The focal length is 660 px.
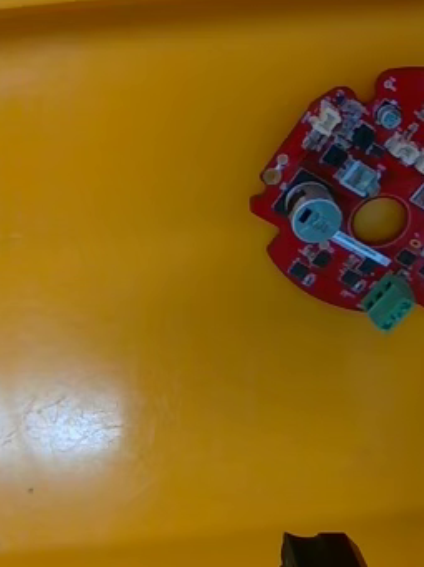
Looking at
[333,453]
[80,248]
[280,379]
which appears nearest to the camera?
[80,248]

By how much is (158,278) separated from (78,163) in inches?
2.04

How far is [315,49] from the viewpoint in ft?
0.693

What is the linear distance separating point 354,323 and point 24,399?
13.2 centimetres

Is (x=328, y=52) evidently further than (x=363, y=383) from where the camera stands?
No

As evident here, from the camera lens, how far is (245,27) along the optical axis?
20.5 cm

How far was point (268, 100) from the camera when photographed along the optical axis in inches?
8.52

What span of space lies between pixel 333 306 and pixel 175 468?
0.096m

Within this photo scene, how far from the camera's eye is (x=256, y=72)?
0.212 metres

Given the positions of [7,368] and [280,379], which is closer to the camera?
[7,368]

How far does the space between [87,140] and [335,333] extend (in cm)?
12.1

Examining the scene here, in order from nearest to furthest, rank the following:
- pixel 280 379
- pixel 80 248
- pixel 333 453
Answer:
pixel 80 248, pixel 280 379, pixel 333 453

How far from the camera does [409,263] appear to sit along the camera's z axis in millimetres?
245

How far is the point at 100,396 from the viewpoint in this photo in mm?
259

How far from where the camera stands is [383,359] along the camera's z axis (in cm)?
27.0

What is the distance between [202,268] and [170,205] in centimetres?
2.7

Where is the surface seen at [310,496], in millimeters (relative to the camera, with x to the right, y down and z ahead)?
(42, 93, 297)

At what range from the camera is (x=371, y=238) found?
0.241 meters

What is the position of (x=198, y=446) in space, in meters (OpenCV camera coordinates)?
(-0.006, 0.068, 0.277)

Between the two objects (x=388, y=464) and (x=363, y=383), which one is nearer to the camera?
(x=363, y=383)

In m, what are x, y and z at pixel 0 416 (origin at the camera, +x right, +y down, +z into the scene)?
(-0.084, 0.053, 0.257)

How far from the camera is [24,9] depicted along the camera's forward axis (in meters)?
0.140

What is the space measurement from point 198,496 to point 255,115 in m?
0.165
